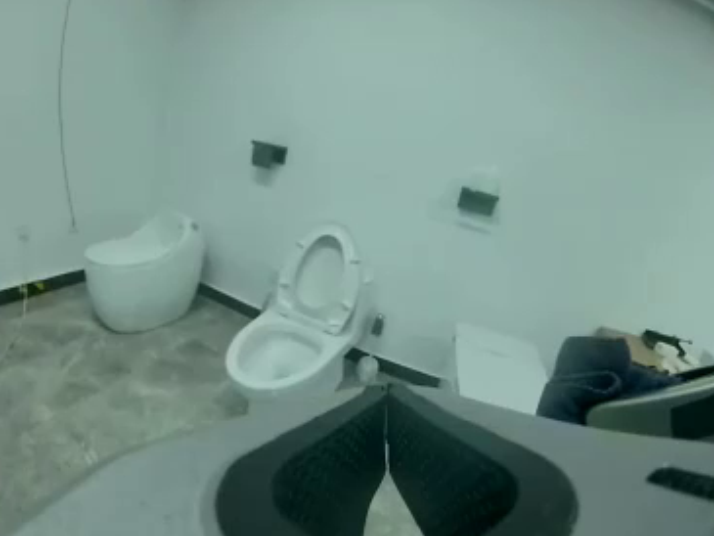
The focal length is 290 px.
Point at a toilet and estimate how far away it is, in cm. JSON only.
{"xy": [290, 353], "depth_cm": 120.2}
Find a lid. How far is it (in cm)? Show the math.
Location: (319, 280)
Edges: (305, 323), (342, 229)
Span in pixels = √((342 − 305)² + (323 − 229)²) = 101 px
True span ≈ 44.1 cm
Depth = focal length × true span / span in pixels = 290 × 44.1 / 101 = 126.6 cm
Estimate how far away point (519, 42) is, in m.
1.192
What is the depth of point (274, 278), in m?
1.717
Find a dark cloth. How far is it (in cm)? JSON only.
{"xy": [593, 370], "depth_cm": 13.8}
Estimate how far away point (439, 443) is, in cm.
7.6
